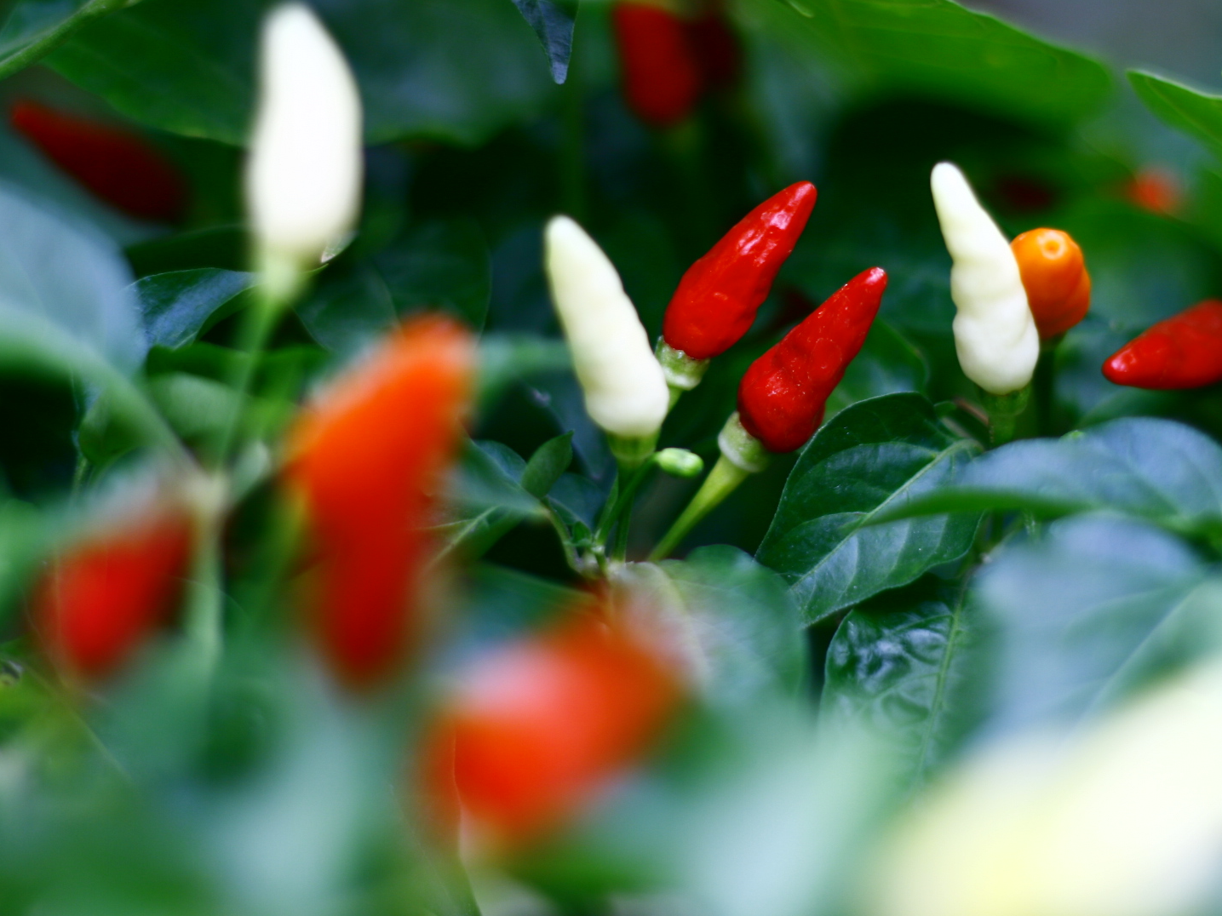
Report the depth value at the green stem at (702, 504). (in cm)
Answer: 21.5 centimetres or so.
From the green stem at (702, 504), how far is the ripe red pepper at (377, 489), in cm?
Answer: About 7.3 centimetres apart.
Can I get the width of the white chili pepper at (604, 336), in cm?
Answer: 0.8 centimetres wide.
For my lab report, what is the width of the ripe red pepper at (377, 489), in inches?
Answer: It's about 0.5 inches across.
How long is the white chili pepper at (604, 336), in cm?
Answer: Around 2.6 centimetres long.
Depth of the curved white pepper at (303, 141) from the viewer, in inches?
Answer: The depth is 6.4 inches.
